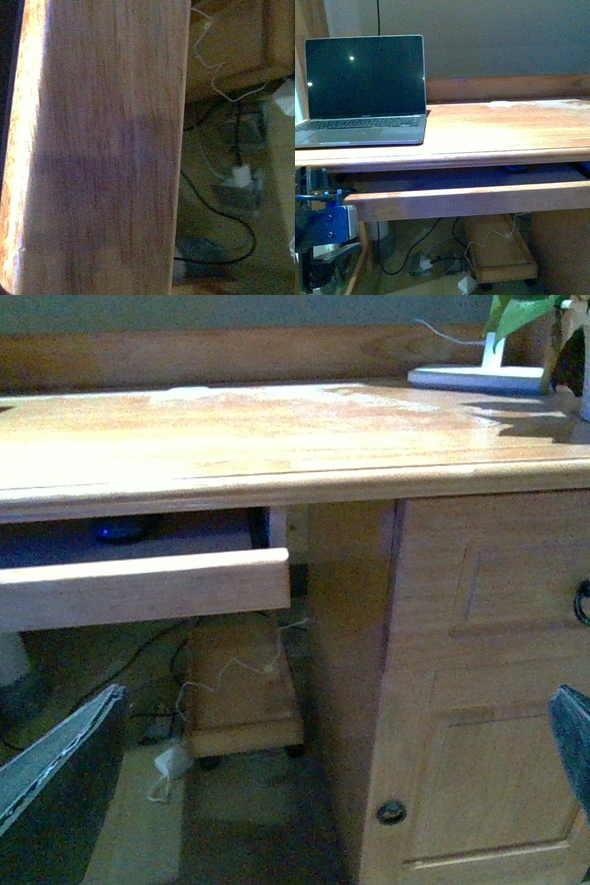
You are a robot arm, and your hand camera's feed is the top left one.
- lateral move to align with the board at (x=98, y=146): Left: 1.3cm.
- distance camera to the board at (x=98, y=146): 8.1cm.
